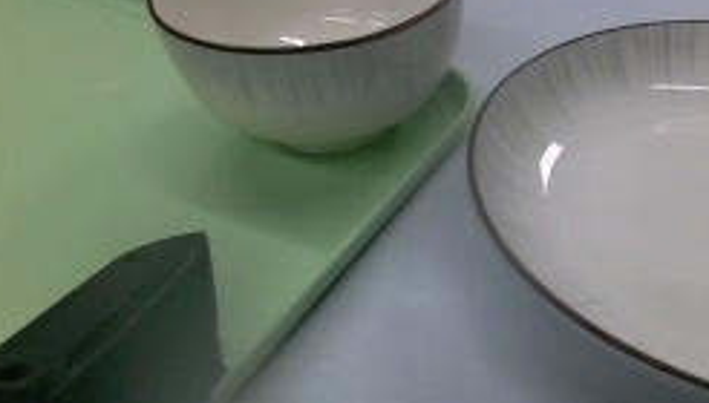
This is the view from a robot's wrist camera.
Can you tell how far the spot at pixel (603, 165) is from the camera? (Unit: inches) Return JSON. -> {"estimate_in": 8.8}
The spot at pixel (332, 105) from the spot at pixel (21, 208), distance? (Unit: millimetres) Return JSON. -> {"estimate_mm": 132}
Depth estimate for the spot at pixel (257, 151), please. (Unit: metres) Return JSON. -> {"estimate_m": 0.264}
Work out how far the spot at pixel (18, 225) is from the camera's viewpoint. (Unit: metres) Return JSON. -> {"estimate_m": 0.252}
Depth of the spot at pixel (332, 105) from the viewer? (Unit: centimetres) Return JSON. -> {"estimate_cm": 21.0}
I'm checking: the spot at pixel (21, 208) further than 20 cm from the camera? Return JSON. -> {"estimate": true}
